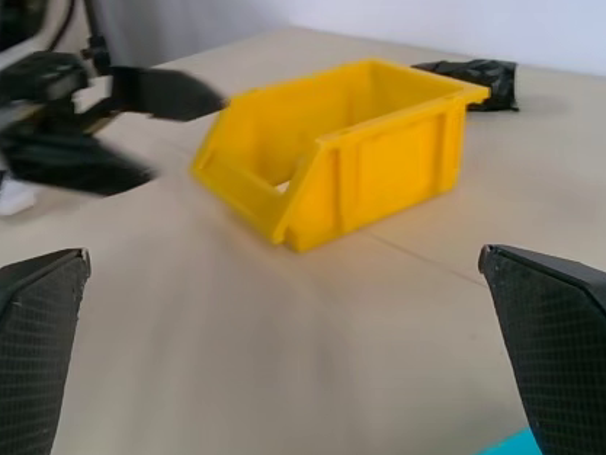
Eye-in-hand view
Operator: How far would I have to move to get from the surface at 32,162 to the surface at 346,448 in a straight line? In centimeters, please. Answer in JSON.
Robot: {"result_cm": 21.0}
Operator: Answer this for the image: the surface at 25,431 closer to the camera than the surface at 13,45? Answer in JSON.
Robot: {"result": true}
Operator: Relative to the camera, is the surface at 573,351 farther off than the surface at 346,448? Answer in JSON.
Robot: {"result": false}
Operator: From the surface at 384,205, how far is the surface at 13,45? In centimeters, please. Answer in JSON.
Robot: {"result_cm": 26.8}
Operator: what is distance of the surface at 384,205 to the camera
In centimeters, please. Answer in JSON.
Robot: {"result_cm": 43.1}
Operator: Is it the case that the surface at 233,176 is closer to the camera than the surface at 32,162? Answer in JSON.
Robot: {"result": false}
Operator: Quick check: how far is the surface at 233,176 from the surface at 25,431? In centimeters, please. Answer in JSON.
Robot: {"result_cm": 35.5}
